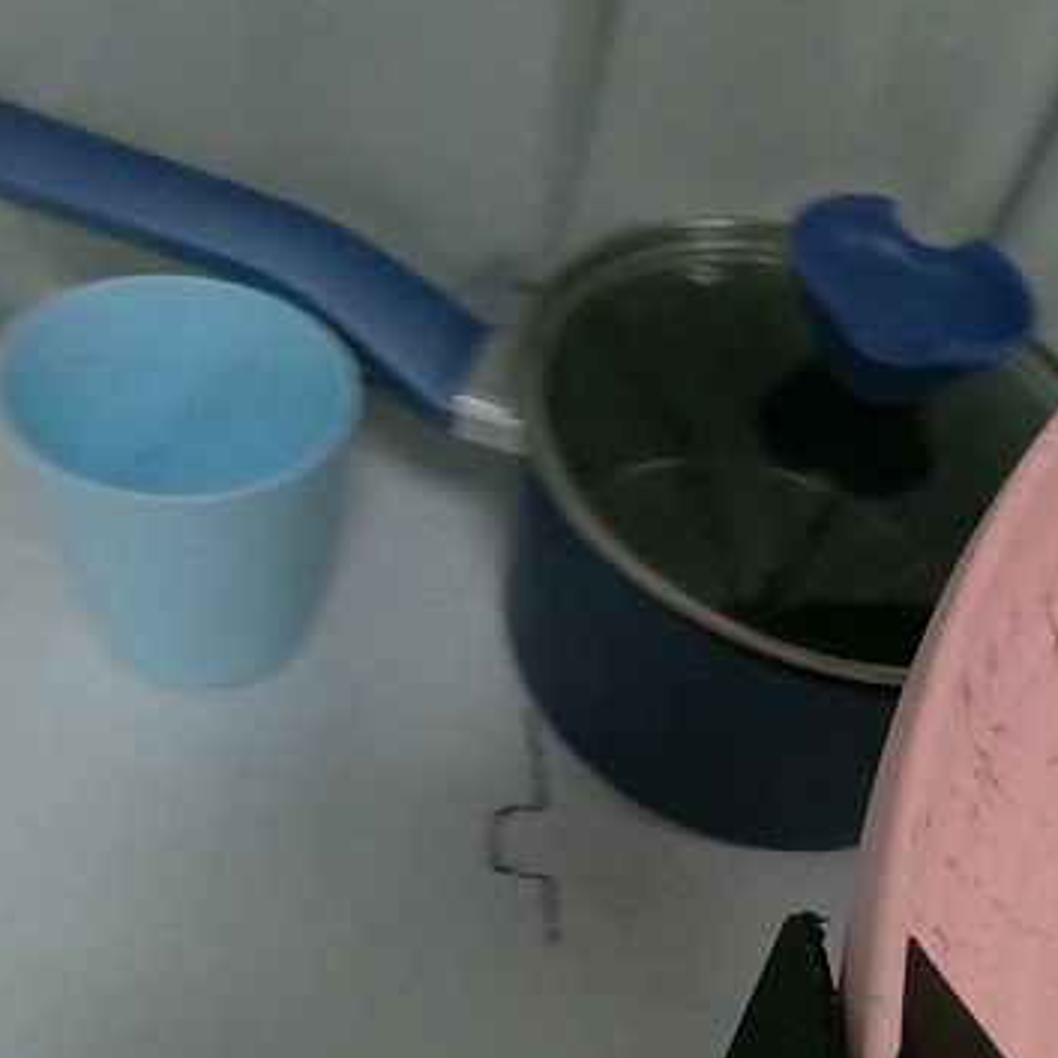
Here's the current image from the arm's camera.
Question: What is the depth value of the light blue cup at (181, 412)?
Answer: 30.9 centimeters

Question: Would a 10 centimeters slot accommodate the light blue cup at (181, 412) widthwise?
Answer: yes

